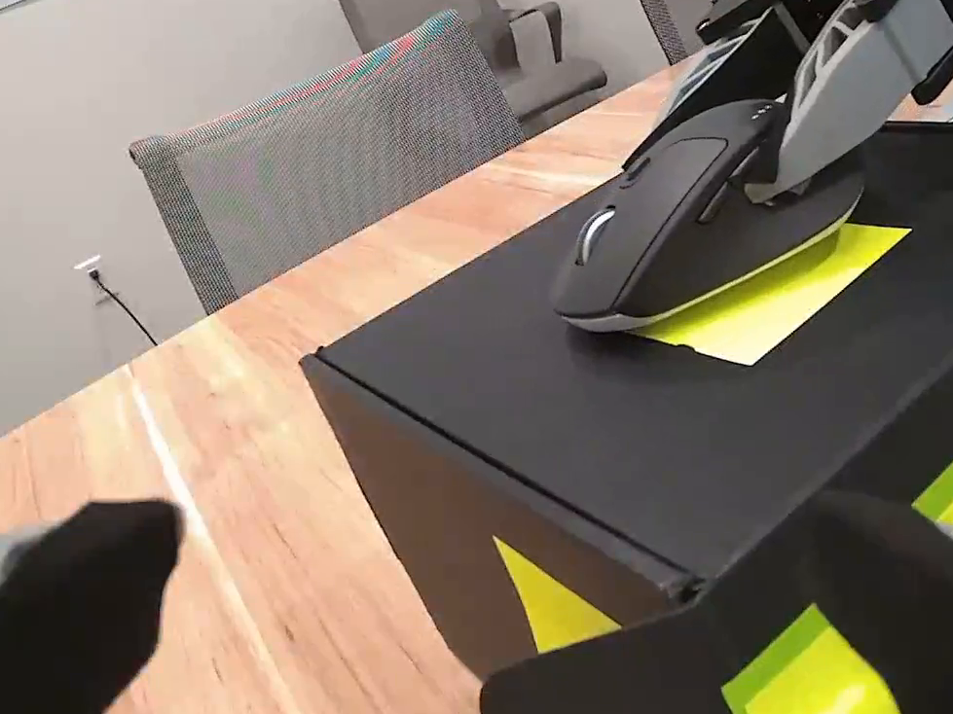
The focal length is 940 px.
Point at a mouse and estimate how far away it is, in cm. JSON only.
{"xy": [675, 232], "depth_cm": 26.6}
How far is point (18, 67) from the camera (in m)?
2.371
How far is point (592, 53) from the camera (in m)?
2.660
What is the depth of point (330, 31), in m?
2.734
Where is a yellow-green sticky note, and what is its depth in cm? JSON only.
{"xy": [735, 325], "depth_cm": 26.4}
